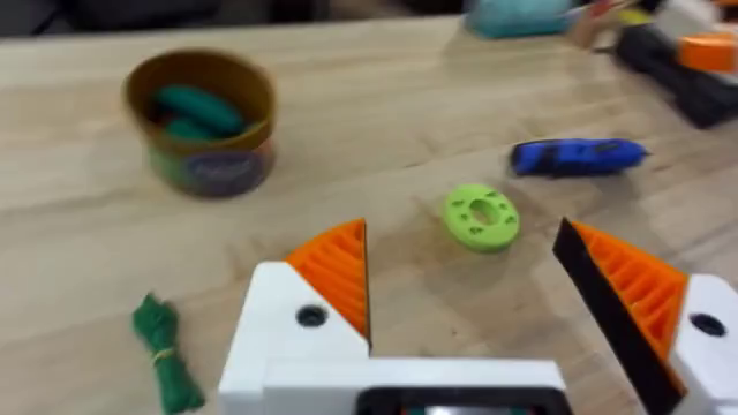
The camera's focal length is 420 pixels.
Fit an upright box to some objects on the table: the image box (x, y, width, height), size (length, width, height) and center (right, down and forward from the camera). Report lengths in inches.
brown round container: [125, 50, 151, 147]; [5.4, 4.8, 3.9]; [-6.8, -3.3, 17.6] in
lime green ring: [443, 184, 77, 67]; [3.5, 3.4, 0.9]; [5.1, 0.6, 19.8] in

